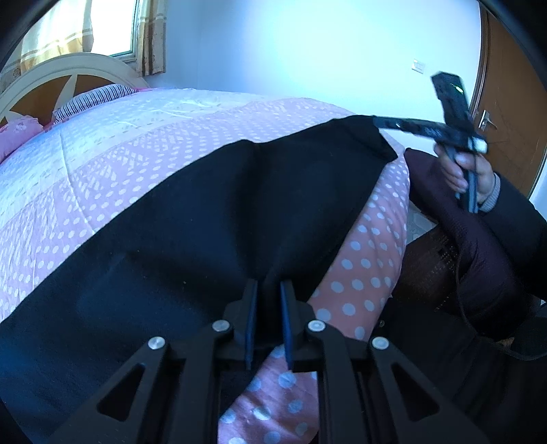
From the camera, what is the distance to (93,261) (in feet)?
0.379

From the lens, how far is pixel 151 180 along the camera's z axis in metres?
0.209

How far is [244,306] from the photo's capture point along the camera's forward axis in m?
0.089

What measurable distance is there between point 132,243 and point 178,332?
0.076m

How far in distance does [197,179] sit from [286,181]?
0.272 ft

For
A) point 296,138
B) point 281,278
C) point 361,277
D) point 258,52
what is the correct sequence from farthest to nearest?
point 258,52, point 296,138, point 361,277, point 281,278

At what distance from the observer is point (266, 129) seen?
36.6cm

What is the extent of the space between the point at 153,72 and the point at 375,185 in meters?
2.091

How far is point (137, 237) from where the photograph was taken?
0.444 ft

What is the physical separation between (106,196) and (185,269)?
163mm

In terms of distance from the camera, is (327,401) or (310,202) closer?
(327,401)

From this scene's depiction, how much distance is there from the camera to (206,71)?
1.666 m

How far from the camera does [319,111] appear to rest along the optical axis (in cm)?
53.6

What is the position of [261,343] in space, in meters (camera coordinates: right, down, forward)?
(-0.003, 0.059, 0.100)

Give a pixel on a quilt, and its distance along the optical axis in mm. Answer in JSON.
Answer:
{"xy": [144, 164], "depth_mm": 237}

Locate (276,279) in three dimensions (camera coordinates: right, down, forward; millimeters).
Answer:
(5, 27, 119)

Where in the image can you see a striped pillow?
(92,99)

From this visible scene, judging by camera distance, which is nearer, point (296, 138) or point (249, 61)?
point (296, 138)

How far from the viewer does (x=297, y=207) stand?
0.557 feet
